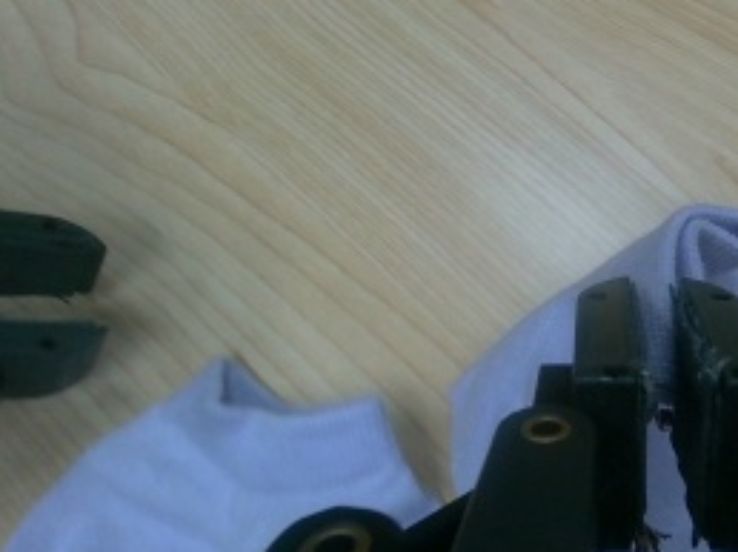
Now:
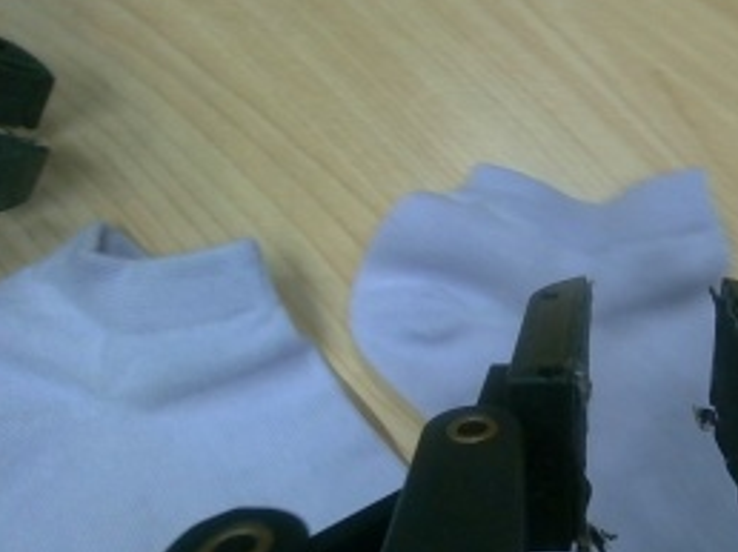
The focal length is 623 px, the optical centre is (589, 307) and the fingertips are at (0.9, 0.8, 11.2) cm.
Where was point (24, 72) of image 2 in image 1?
[75, 249]
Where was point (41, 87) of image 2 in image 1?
[93, 258]
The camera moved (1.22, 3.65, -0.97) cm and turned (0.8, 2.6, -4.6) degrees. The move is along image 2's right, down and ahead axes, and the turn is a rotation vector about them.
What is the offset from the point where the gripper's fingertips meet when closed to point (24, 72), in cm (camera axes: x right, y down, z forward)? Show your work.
Same point in image 1: (75, 249)
Lens distortion: small
With the camera's turn undone = (75, 249) rotated by (-0.8, -2.6, 4.6) degrees = (33, 212)
Parallax in y = 212 − 72 = 140 px
Pixels from centre = 212 − 307 = -95 px
Depth = (focal length × move down − pixels from centre × move ahead) ÷ parallax = (623 × 3.65 − (-95) × (-0.97)) ÷ 140 = (2273.95 − 92.15) ÷ 140 = 2181.8 ÷ 140 = 15.6 cm
Right of the camera ≈ -14.3 cm
Down from the camera ≈ -5.9 cm
Offset = (right, down, depth) − fingertips = (-14.3, -5.9, 15.6) − (0.9, 0.8, 11.2) = (-15.2, -6.7, 4.4) cm
Between the fingers? no
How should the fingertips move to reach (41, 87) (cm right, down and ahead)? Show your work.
Same point in image 1: (93, 258)
Lens distortion: small
With the camera's turn undone = (93, 258) rotated by (-0.8, -2.6, 4.6) degrees = (51, 223)
Parallax in y = 223 − 87 = 136 px
Pixels from centre = 223 − 307 = -84 px
Depth = (focal length × move down − pixels from centre × move ahead) ÷ parallax = (623 × 3.65 − (-84) × (-0.97)) ÷ 136 = (2273.95 − 81.48) ÷ 136 = 2192.47 ÷ 136 = 16.1 cm
Right of the camera ≈ -14.3 cm
Down from the camera ≈ -5.8 cm
Offset = (right, down, depth) − fingertips = (-14.3, -5.8, 16.1) − (0.9, 0.8, 11.2) = (-15.2, -6.6, 4.9) cm
Between the fingers? no
